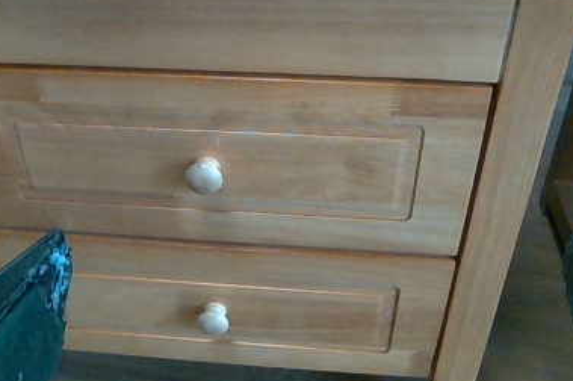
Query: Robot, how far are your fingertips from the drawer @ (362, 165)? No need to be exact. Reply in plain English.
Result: Something like 31 centimetres.
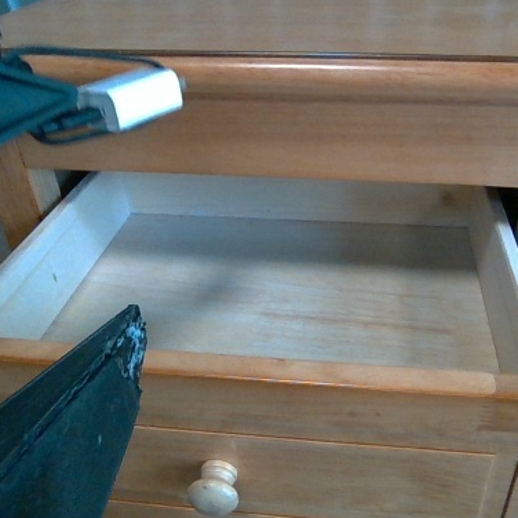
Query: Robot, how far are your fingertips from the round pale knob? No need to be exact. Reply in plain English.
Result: Something like 21 centimetres.
